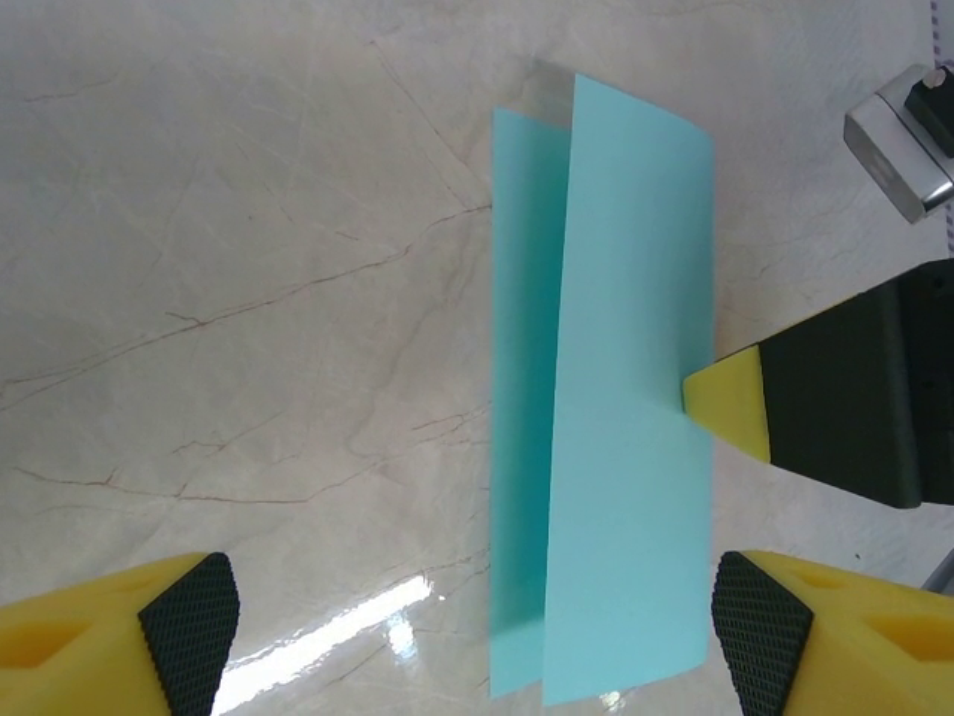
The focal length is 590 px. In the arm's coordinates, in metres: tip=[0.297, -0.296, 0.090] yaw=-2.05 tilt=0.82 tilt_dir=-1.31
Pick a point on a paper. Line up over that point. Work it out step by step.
Paper: at (601, 469)
Where the gripper would land: (298, 514)
Offset right in the picture: about 0.091 m
Offset up in the picture: about 0.005 m
Picture right, in the arm's axes = (cos(yaw), sin(yaw)) = (cos(-2.05), sin(-2.05)) = (-0.461, -0.887)
Picture up, in the arm's axes = (-sin(yaw), cos(yaw)) = (0.887, -0.461)
Move = offset right * picture right + offset up * picture up = 0.091 * (-0.461, -0.887) + 0.005 * (0.887, -0.461) = (-0.038, -0.083) m
New position = tip + move = (0.297, -0.296) + (-0.038, -0.083) = (0.259, -0.379) m
Distance to move = sqrt((-0.038)^2 + (-0.083)^2) = 0.091 m
Already lined up (within 0.02 m)? 0.091 >= 0.02, so no
